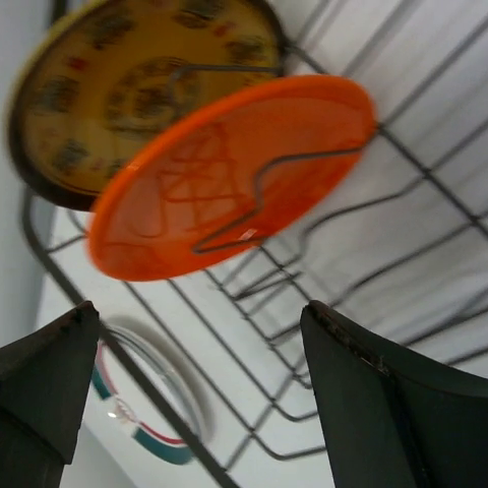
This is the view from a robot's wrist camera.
How far laterally do the gripper fingers have to travel to be aligned with the plate at (148, 212)? (Unit: centimeters) A rough figure will do. left: 2
How far laterally do the gripper fingers have to travel to be aligned with the dish rack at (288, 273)? (Unit: centimeters) A rough figure will do. right: 6
Along the approach direction, how far must the gripper still advance to reach the dish rack? (Unit: centimeters) A rough figure will do. 9
